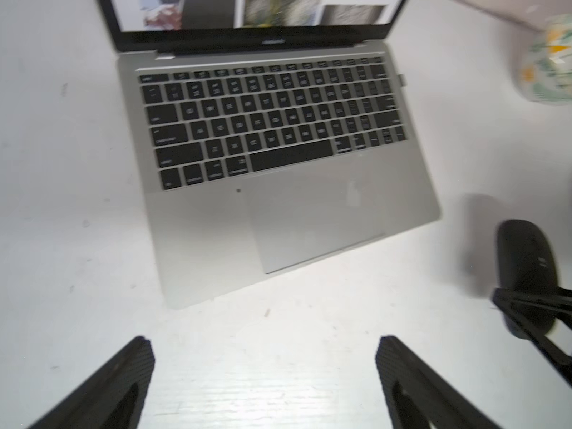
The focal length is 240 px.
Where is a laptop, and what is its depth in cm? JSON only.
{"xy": [283, 170], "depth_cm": 24.2}
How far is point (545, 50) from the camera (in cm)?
31.6
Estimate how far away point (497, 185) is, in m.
0.322
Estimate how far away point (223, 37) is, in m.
0.233
